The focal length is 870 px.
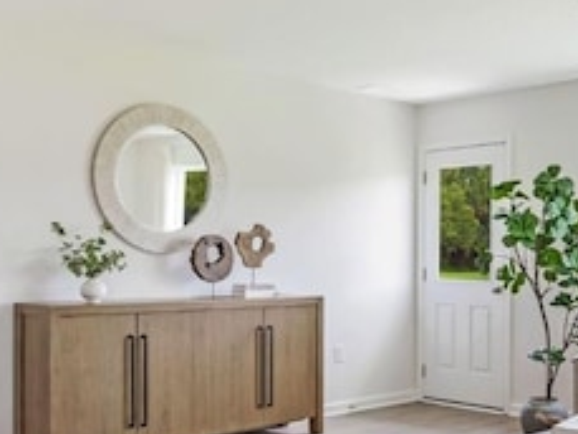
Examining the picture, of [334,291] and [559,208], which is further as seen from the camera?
[334,291]

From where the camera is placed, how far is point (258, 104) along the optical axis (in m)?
5.87

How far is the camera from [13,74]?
4812 millimetres

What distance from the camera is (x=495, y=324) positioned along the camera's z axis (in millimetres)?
6161

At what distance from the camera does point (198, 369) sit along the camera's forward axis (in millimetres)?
4951

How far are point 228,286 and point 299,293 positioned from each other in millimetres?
599

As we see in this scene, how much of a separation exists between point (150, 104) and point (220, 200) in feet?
2.43

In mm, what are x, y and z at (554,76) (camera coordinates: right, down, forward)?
(1781, -941, 5705)

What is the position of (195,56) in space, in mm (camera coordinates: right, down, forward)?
(-547, -970, 5511)

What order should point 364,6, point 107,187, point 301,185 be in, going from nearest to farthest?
point 364,6 → point 107,187 → point 301,185

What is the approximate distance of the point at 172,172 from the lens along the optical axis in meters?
5.42

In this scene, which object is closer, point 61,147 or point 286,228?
point 61,147

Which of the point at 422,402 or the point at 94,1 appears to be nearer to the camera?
the point at 94,1

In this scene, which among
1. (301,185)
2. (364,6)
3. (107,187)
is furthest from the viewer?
(301,185)

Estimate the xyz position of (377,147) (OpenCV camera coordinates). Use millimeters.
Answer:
(684, -523, 6600)

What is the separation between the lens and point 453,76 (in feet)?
19.1

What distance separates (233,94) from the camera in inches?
226

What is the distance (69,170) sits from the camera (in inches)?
196

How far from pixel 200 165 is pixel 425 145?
2.07 m

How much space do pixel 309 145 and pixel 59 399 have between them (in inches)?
102

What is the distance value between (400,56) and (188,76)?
130 cm

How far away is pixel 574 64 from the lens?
534cm

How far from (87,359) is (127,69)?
1.73 meters
